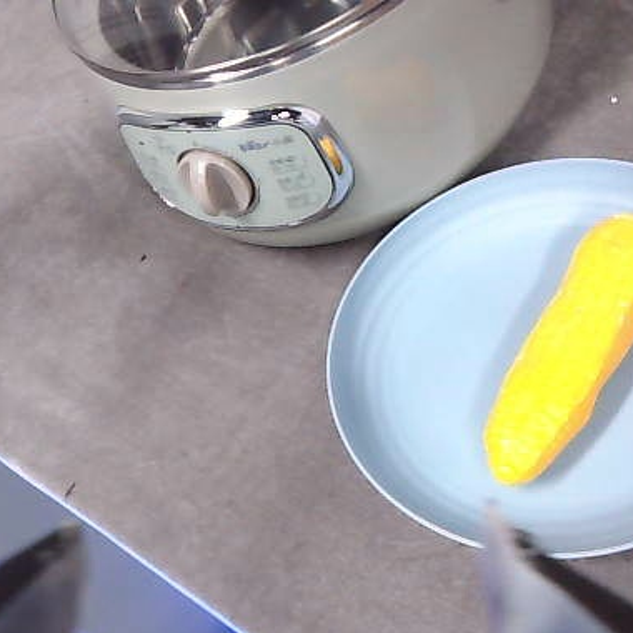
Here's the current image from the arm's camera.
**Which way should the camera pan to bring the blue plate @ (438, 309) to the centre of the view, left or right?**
right

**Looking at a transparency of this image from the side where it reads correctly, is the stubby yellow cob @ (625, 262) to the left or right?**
right

